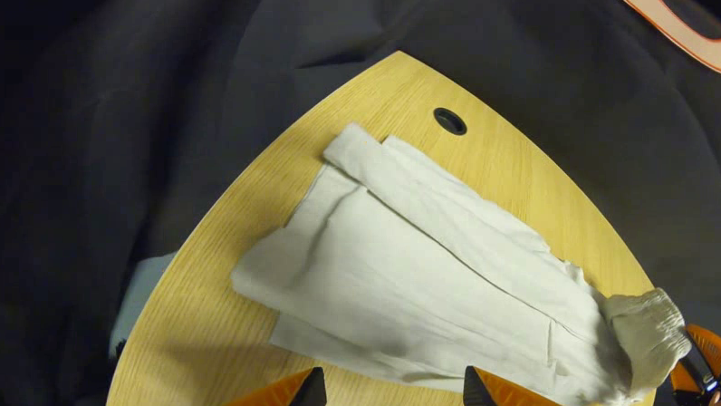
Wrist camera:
> What distance separates the surface at 235,227 from the camera, in millimetres? A rough figure will do.
202
> Which object, the surface at 211,150 or the surface at 372,340, has more distance to the camera?
surface at 211,150
> How far away from the viewer does the surface at 592,376 sit, in millimetres? A rough figure will do.
239
> How far apart, point to point, are the surface at 372,338 and the surface at 459,247, in millimetres? A rough figure will do.
128
> Compare the depth of the surface at 372,338 and the surface at 459,247. Which is farther?
surface at 459,247
> Roughly how far is the surface at 235,227 from the surface at 225,233 in the actual scene, in millimetres? A rough figure will do.
9
